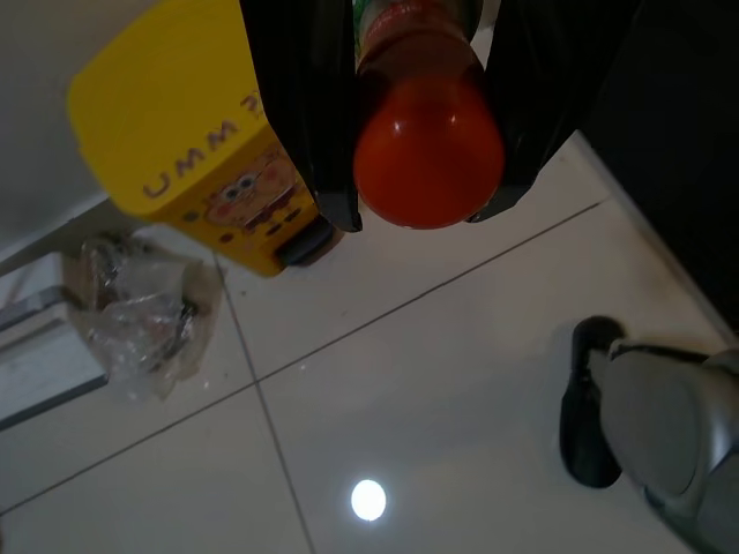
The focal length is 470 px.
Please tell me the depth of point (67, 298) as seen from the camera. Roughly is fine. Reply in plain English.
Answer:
From the viewpoint of this photo, point (67, 298) is 58 centimeters away.
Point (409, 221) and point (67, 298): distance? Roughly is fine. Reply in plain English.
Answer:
A string stretched from point (409, 221) to point (67, 298) would measure 63 centimeters.
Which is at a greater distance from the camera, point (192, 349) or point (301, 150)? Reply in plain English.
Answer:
Looking at point (192, 349) and point (301, 150), the one further back is point (192, 349).
